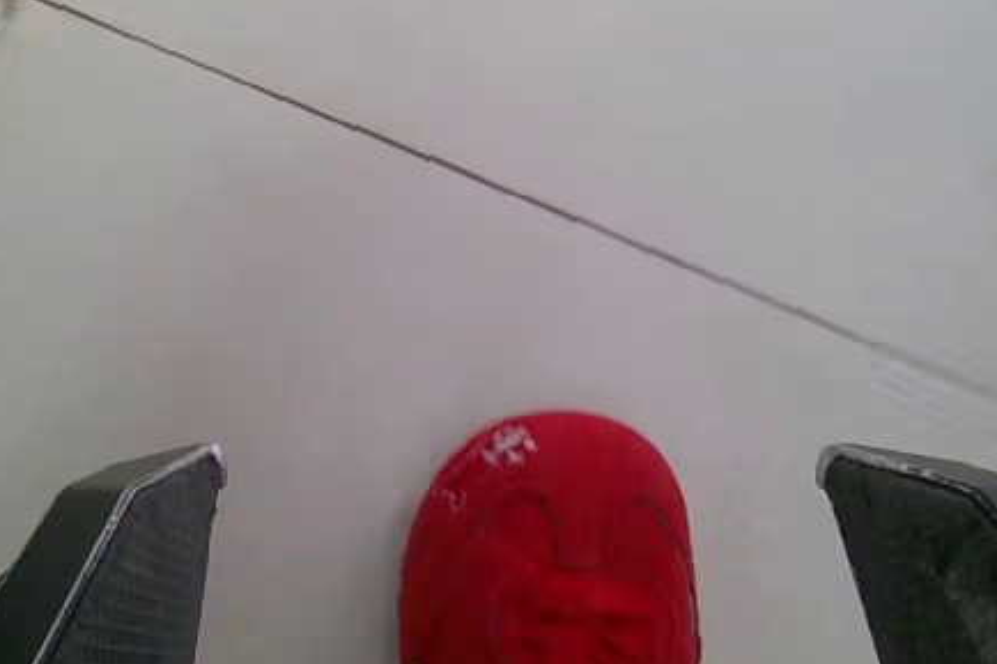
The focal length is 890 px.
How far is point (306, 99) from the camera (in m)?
0.309
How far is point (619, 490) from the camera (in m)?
0.220
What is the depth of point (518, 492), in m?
0.212
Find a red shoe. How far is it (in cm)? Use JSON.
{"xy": [550, 637], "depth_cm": 18.4}
